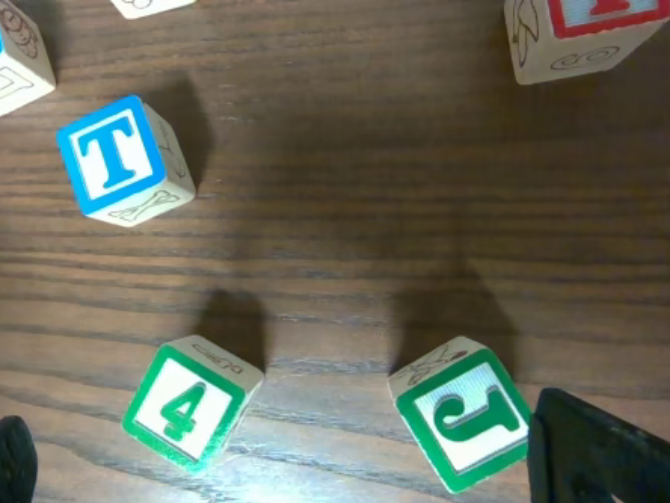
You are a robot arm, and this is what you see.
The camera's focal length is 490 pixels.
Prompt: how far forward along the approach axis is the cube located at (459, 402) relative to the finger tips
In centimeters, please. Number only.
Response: 3.3

